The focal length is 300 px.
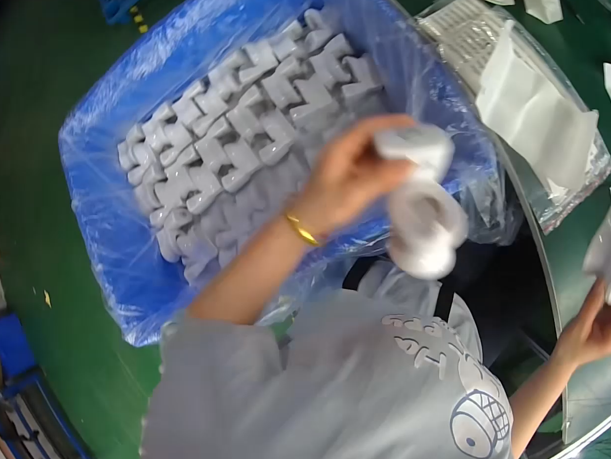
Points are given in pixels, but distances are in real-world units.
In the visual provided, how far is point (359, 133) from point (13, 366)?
332.0 cm

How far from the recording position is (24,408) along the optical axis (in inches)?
52.76

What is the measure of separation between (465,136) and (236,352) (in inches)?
15.19

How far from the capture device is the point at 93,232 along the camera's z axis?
1.668 feet

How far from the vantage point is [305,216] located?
26.8 centimetres

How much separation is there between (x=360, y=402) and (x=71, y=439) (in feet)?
9.291

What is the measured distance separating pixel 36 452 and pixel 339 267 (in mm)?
2968

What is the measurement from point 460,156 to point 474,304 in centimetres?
35.7

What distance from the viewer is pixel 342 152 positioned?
257mm

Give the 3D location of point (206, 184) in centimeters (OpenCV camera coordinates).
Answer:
(-22.1, -10.5, 65.7)

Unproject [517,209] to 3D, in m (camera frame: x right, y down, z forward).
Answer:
(0.328, -0.043, 0.386)

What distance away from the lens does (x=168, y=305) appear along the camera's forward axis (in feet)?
1.826

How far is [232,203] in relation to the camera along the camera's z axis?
2.313ft

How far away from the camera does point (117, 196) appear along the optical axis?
616 millimetres

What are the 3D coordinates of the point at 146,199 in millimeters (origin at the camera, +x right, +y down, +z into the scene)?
(-393, -83, 680)

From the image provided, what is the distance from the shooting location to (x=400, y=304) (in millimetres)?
399

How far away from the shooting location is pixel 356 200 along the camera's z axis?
253mm

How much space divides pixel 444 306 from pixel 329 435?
1.009 feet

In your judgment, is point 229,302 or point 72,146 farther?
point 72,146
